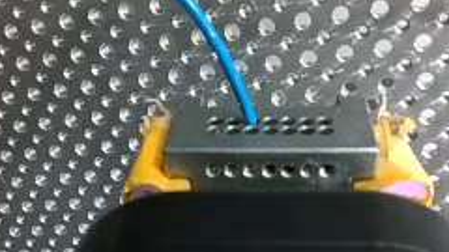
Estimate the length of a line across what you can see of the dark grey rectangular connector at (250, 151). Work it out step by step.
True span ≈ 4.7 cm
Opposite edges: (164, 158), (375, 141)
Apparent span = √((375 - 164)² + (158 - 141)²) = 212 px
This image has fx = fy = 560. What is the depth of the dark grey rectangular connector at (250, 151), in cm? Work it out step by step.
Depth = focal length · true span / apparent span = 560 · 4.7 / 212 = 12.4 cm
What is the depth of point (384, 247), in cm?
8.0
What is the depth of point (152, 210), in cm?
9.0
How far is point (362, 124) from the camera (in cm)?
12.9
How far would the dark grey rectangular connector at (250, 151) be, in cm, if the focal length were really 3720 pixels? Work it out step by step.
Depth = focal length · true span / apparent span = 3720 · 4.7 / 212 = 82.5 cm
